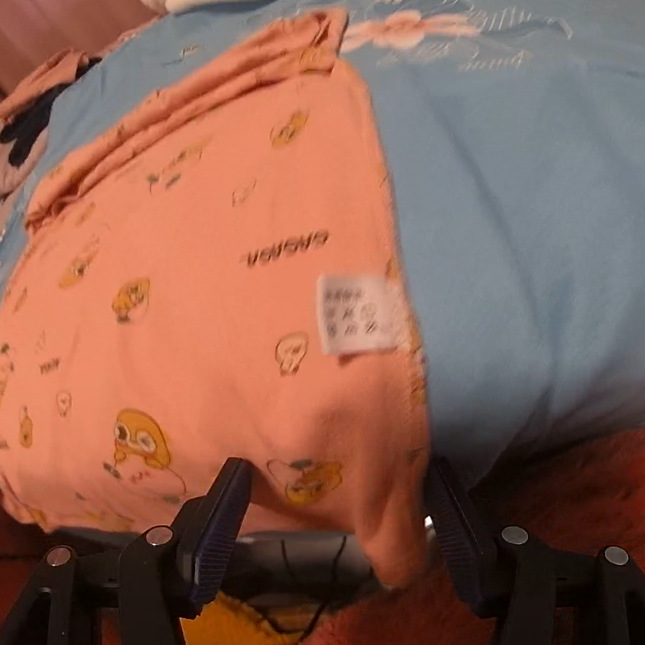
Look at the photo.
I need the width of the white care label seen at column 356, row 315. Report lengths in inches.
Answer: I'd put it at 1.0 inches.
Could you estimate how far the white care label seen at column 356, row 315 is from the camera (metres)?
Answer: 0.093 metres.
